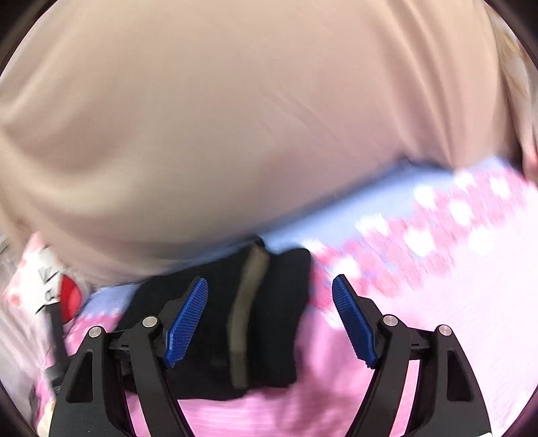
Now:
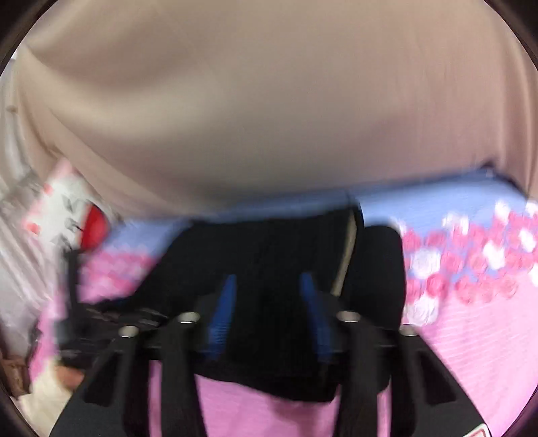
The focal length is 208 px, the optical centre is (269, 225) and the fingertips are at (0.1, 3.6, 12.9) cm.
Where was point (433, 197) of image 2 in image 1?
[348, 208]
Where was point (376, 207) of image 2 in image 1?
[292, 234]
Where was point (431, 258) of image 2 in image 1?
[347, 263]
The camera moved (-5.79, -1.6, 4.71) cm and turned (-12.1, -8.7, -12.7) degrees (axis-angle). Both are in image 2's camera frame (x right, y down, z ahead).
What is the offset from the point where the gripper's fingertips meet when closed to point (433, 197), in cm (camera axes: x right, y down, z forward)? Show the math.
Same point in image 1: (348, 208)
Lens distortion: too large to triangulate
Estimated depth ≈ 21.8 cm
Right of the camera ≈ 22.6 cm
Down from the camera ≈ -3.9 cm
Offset = (right, down, depth) - fingertips = (22.6, -3.9, 21.8) - (0.1, 3.6, 12.9) = (22.5, -7.5, 8.9) cm
If I closed now, would that point be between the fingertips? no
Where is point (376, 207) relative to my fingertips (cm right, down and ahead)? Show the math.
Same point in image 1: (292, 234)
Lens distortion: too large to triangulate
Estimated depth ≈ 25.1 cm
Right of the camera ≈ 14.2 cm
Down from the camera ≈ -2.4 cm
Offset = (right, down, depth) - fingertips = (14.2, -2.4, 25.1) - (0.1, 3.6, 12.9) = (14.1, -6.0, 12.2) cm
If I closed now, would that point be between the fingertips? no
